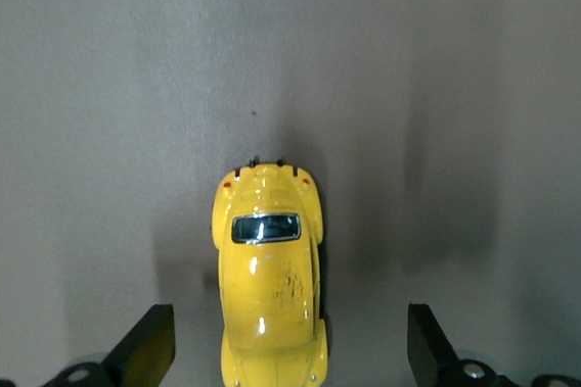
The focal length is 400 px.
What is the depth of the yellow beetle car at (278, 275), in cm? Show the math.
True span ≈ 3.8 cm
Edge pixels: (219, 280), (319, 273)
Span in pixels = √((319 - 219)² + (280 - 273)²) = 100 px
Distance = focal length × true span / span in pixels = 400 × 3.8 / 100 = 15.2 cm
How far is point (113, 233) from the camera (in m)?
0.176
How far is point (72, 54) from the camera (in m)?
0.163
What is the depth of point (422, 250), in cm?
18.9
